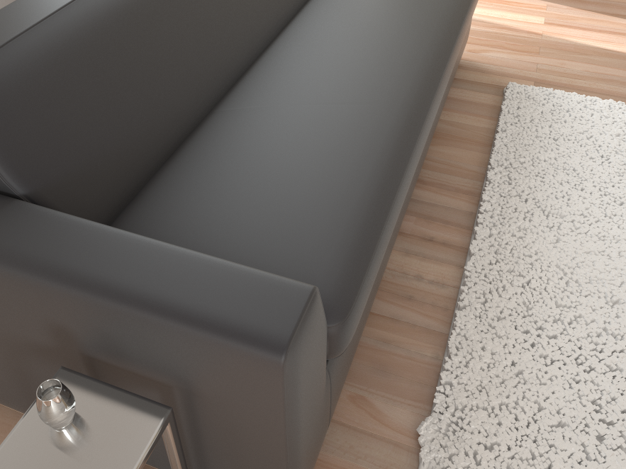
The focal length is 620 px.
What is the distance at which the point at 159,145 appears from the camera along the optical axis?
1.51 metres

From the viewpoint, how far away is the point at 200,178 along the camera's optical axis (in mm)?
1500

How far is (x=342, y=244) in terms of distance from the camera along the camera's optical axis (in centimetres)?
136

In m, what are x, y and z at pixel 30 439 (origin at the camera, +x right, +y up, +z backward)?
(-0.46, -0.33, -1.06)

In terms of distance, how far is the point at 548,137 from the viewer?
7.76ft

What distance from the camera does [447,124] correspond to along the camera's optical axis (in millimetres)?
2478

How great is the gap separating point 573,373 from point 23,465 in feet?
4.19

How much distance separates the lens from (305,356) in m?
1.04

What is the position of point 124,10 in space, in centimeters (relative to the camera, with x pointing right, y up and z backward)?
(-46, 55, -147)

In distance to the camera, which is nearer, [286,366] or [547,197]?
[286,366]

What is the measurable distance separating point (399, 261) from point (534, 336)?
443 mm

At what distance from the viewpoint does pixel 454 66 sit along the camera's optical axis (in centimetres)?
243

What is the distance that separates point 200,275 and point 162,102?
637mm

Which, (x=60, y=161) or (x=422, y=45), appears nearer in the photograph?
(x=60, y=161)

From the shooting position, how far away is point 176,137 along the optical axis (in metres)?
1.57

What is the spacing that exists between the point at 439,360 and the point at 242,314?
87cm

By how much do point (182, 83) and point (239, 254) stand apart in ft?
1.76

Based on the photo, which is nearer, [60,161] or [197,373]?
[197,373]

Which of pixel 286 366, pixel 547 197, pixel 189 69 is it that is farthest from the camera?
pixel 547 197

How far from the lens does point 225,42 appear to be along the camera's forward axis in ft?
5.76

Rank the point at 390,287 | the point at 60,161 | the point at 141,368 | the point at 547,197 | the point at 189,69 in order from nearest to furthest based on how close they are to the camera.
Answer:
1. the point at 141,368
2. the point at 60,161
3. the point at 189,69
4. the point at 390,287
5. the point at 547,197

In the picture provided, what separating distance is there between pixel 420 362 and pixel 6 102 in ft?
3.89

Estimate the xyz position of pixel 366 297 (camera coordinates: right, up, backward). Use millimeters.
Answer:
(115, -133, -1370)
